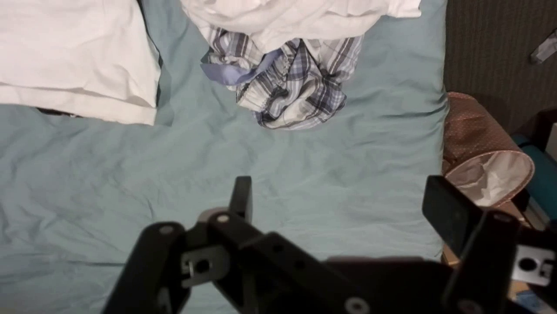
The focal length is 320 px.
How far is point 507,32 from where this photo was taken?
4.403 feet

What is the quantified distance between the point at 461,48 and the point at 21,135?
1.561 m

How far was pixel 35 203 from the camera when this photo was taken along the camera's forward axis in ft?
2.522

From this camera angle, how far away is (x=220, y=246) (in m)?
0.107

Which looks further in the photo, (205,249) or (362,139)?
(362,139)

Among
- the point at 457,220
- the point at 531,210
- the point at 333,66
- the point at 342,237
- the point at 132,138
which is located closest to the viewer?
the point at 457,220

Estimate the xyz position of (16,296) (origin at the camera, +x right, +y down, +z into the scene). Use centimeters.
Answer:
(-87.5, 45.8, 106.1)

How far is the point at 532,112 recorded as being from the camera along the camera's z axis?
161.1 centimetres

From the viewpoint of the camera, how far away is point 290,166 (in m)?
0.717

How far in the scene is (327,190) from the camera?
775 millimetres

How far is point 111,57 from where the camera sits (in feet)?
1.641

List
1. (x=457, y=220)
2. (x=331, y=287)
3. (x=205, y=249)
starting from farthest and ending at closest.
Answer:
(x=457, y=220) → (x=205, y=249) → (x=331, y=287)

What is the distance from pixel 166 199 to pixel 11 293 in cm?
74.1

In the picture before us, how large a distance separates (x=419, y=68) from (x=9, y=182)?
89.7 centimetres

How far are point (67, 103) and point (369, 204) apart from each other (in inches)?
26.36

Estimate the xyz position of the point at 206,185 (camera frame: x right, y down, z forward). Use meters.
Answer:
(-0.172, 0.064, 0.750)

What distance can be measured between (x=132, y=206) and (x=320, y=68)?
58.3 cm

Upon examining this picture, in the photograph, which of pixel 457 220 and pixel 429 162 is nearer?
pixel 457 220

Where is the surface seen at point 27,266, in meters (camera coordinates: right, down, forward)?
(-0.744, 0.319, 0.941)

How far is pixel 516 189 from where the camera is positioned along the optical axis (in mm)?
1307

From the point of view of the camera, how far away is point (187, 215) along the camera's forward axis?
2.697ft

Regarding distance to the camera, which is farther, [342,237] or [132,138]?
[342,237]

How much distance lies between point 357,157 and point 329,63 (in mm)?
289
